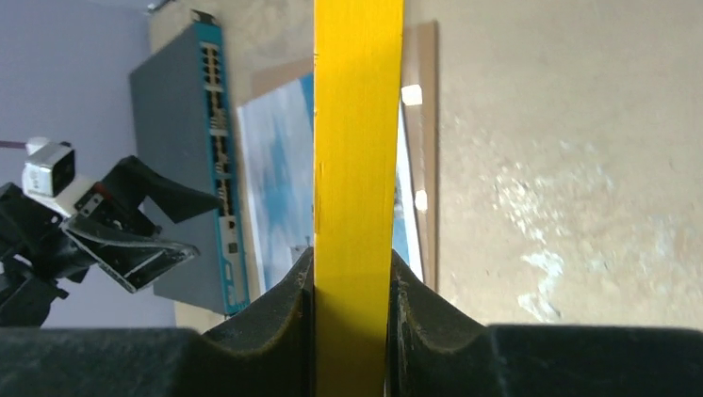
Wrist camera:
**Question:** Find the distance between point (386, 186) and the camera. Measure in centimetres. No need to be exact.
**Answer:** 10 cm

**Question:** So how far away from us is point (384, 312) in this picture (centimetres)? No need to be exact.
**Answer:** 10 cm

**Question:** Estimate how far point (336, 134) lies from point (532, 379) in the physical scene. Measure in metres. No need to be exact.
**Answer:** 0.07 m

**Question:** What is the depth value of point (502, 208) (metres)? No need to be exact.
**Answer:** 0.35 m

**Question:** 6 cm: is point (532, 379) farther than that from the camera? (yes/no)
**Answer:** no

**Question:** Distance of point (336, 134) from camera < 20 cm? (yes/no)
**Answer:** yes

